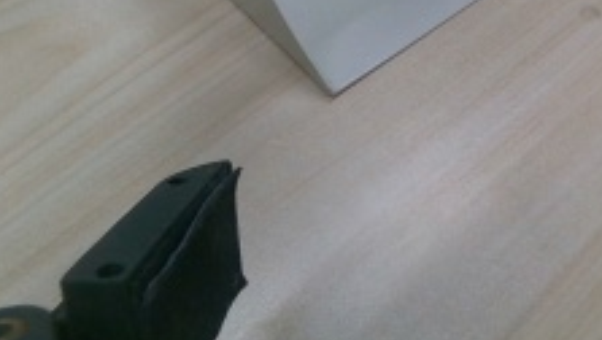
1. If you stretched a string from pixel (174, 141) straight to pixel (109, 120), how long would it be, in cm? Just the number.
1.9
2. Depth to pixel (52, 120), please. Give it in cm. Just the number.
16.1
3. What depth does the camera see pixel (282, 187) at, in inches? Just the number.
5.7
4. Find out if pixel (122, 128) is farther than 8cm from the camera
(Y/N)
Y.
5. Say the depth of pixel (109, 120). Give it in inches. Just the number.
6.3
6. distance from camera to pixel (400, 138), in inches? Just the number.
5.9
